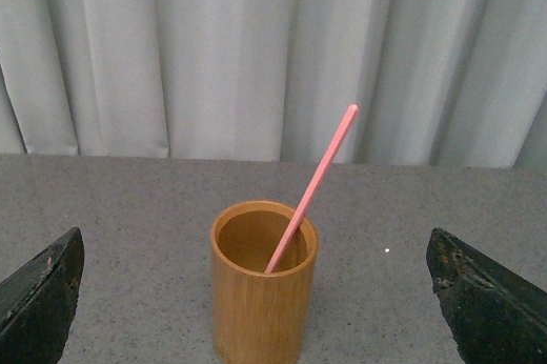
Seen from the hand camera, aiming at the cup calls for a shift down.
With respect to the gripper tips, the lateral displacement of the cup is 1.0 inches to the right.
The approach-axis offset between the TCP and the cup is 5.0 inches.
